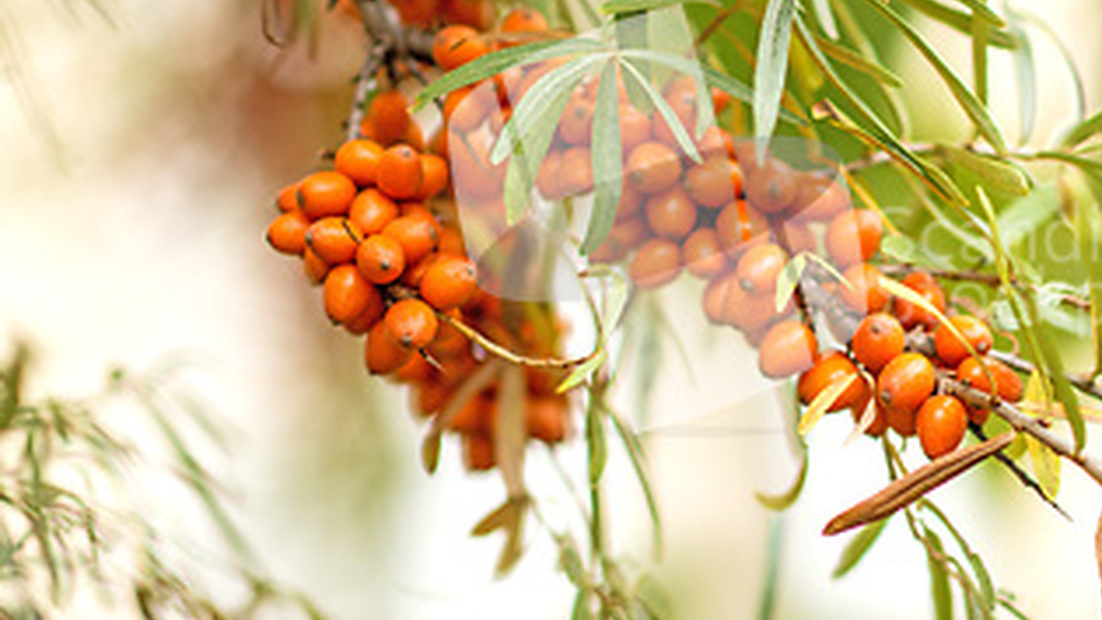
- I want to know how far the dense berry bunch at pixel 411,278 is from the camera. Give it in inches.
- approximately 13.1 inches
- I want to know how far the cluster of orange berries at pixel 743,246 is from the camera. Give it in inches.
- approximately 13.3 inches
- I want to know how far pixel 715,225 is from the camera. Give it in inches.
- approximately 13.5 inches
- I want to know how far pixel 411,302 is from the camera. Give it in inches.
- approximately 12.9 inches
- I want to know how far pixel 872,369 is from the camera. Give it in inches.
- approximately 12.9 inches
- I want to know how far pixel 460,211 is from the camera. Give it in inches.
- approximately 13.6 inches
